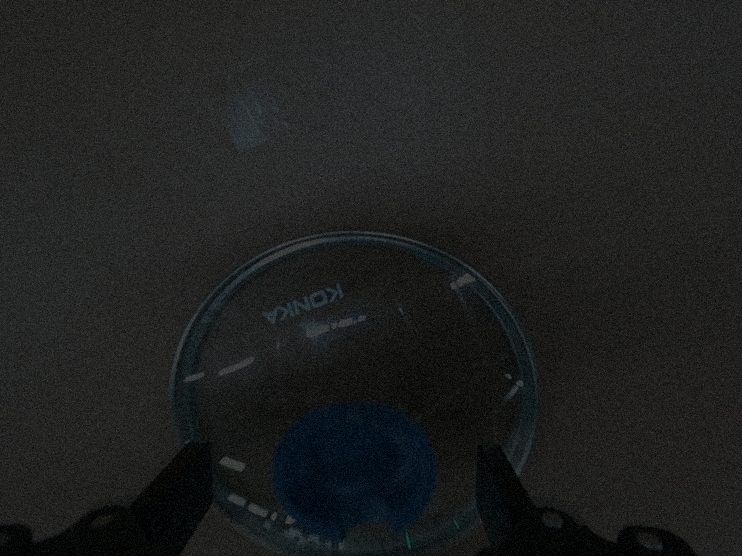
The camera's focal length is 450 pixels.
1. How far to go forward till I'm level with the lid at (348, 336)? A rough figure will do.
Roughly 2 in.
